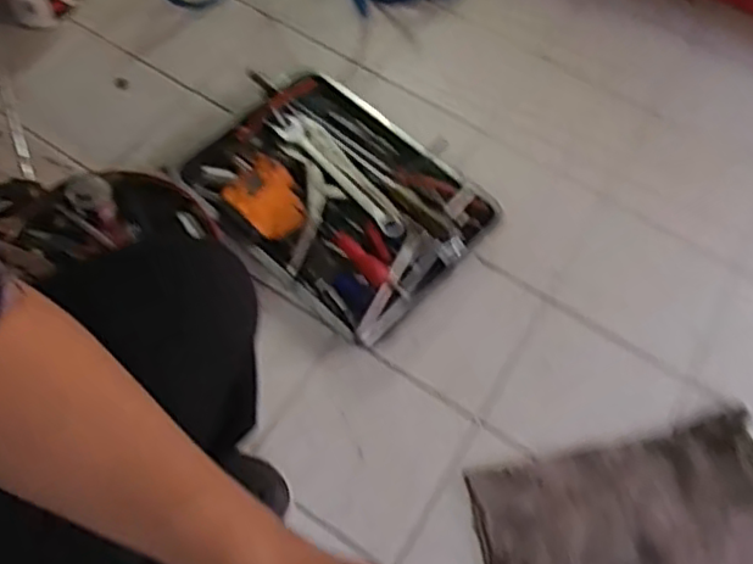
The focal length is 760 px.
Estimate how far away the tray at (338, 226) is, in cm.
99.6
